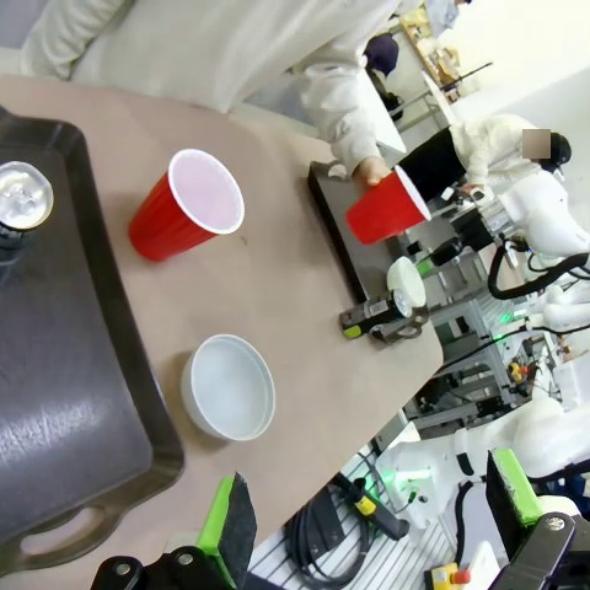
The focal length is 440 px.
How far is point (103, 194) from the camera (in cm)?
39.8
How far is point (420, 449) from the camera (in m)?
1.029
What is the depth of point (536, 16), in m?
2.999
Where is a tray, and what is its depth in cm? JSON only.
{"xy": [64, 430], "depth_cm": 29.9}
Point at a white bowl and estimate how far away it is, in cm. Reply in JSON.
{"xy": [228, 386], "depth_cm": 47.5}
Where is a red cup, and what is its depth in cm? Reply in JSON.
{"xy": [178, 205], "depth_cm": 36.5}
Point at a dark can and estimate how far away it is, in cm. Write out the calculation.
Position in the image: (391, 306)
Endpoints: (342, 326), (408, 300)
Size in pixels = sqrt((408 - 342)**2 + (326 - 300)**2) = 71 px
True size ~ 11.9 cm
Distance = focal length * true size / size in pixels = 440 * 11.9 / 71 = 73.7 cm
